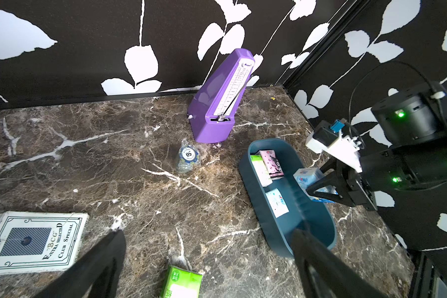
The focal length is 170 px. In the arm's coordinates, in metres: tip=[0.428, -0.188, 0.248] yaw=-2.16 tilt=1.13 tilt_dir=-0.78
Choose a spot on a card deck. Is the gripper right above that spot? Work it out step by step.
Card deck: at (31, 243)
Where the gripper would land: (157, 260)
Error right in the image ≈ -0.162 m
Error up in the image ≈ 0.013 m
Image right, in the arm's axes = (cos(yaw), sin(yaw)) = (cos(-2.16), sin(-2.16)) = (-0.556, -0.831)
Image up, in the arm's axes = (-sin(yaw), cos(yaw)) = (0.831, -0.556)
Move = error right × image right + error up × image up = -0.162 × (-0.556, -0.831) + 0.013 × (0.831, -0.556) = (0.101, 0.127) m
New position = tip + move = (0.428, -0.188) + (0.101, 0.127) = (0.529, -0.061) m
Distance to move = √(0.101² + 0.127²) = 0.162 m
Lined up (within 0.02 m)? 0.162 ≥ 0.02, so no
